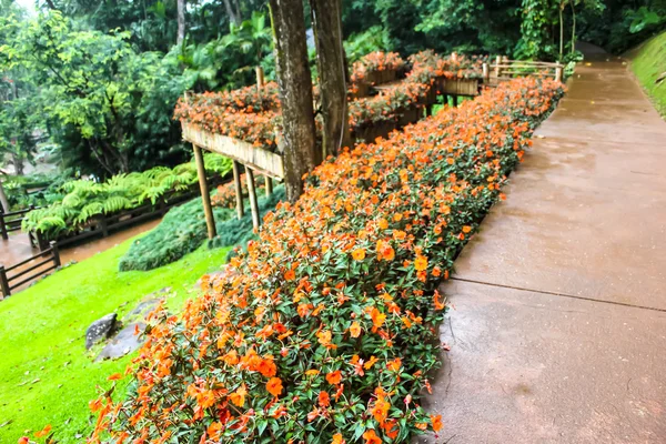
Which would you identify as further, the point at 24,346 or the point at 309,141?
the point at 24,346

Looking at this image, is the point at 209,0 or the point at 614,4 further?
the point at 209,0

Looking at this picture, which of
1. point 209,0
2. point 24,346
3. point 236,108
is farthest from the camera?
point 209,0

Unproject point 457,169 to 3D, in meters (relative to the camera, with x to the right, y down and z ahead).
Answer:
(1.25, -0.53, 4.66)

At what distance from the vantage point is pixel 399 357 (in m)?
2.29

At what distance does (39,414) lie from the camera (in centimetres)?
532

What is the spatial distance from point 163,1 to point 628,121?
78.4 feet

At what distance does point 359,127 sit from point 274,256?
17.3 ft

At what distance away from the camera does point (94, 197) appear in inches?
577

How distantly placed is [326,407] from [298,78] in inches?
178

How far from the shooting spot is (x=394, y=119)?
912cm

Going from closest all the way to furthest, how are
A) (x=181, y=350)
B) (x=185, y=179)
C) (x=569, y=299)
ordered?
(x=181, y=350)
(x=569, y=299)
(x=185, y=179)

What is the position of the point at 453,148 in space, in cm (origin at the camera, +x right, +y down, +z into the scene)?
(130, -79, 503)

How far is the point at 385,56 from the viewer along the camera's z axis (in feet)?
46.0

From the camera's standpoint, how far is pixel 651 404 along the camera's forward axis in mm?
2205

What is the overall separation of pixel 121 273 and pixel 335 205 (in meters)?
8.30

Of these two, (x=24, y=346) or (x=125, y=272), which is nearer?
(x=24, y=346)

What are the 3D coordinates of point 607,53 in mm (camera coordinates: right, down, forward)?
(10515, -6437, 17891)

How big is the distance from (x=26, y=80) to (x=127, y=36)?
151 inches

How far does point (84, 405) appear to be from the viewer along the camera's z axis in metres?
5.31

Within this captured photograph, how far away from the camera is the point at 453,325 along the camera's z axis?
9.46 feet

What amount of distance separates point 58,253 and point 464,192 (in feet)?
38.9

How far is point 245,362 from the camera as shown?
6.42 ft
